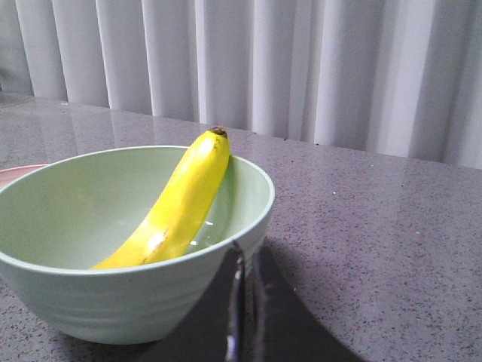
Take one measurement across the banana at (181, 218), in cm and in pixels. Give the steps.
True size ≈ 4.3 cm
Edges: (157, 199), (198, 231)
Apparent size = √((198 − 157)² + (231 − 199)²) = 52 px
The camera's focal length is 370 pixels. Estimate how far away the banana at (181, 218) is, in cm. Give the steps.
Distance = focal length × true size / apparent size = 370 × 4.3 / 52 = 30.6 cm
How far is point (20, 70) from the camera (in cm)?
110.9
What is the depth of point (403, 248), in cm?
37.1
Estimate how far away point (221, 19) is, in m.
0.733
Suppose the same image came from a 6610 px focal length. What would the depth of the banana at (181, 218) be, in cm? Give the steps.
Distance = focal length × true size / apparent size = 6610 × 4.3 / 52 = 546.6 cm
